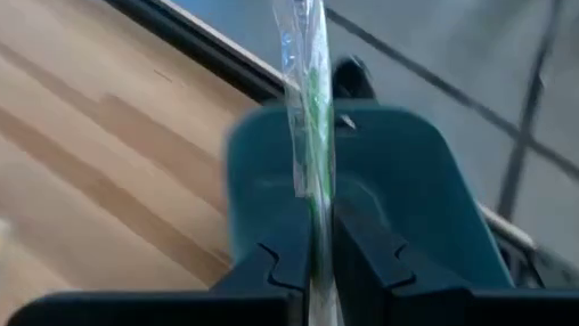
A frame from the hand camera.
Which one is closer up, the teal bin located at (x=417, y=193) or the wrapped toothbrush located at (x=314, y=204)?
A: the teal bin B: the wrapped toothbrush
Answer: B
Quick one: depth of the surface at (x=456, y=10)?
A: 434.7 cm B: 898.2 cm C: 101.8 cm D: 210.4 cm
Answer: D
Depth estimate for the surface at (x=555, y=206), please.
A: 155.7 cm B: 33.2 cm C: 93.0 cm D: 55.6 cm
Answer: A
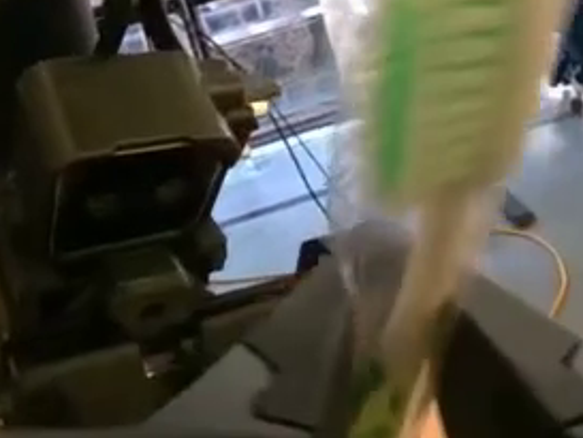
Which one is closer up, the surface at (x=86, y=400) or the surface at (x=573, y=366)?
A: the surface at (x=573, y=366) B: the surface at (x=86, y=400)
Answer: A
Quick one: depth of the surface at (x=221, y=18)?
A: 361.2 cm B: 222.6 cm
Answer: A
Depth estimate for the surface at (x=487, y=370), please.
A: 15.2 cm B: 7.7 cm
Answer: B
